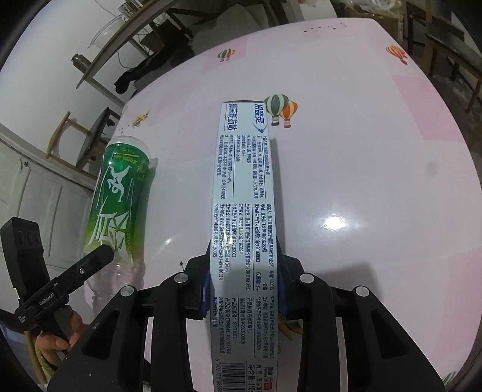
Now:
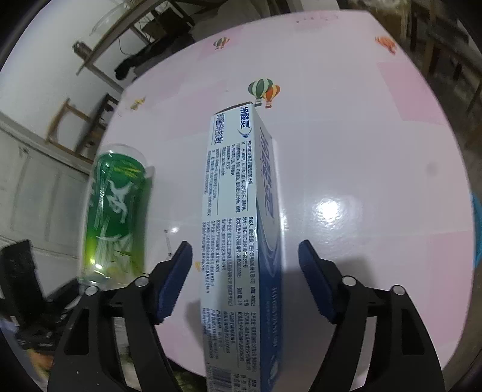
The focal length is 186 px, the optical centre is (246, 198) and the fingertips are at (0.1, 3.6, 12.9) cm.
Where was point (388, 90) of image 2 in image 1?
[406, 103]
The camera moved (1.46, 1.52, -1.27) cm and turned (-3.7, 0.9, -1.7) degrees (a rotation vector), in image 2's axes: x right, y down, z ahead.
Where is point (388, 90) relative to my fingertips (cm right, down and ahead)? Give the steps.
Same point in image 1: (406, 103)
Lens distortion: too large to triangulate
Depth ≈ 12.0 cm
Right of the camera ≈ 14.3 cm
Down from the camera ≈ -10.9 cm
Offset = (right, down, depth) − fingertips = (14.3, -10.9, 12.0) − (0.1, 3.6, 12.9) = (14.2, -14.5, -0.9) cm
Between the fingers? no
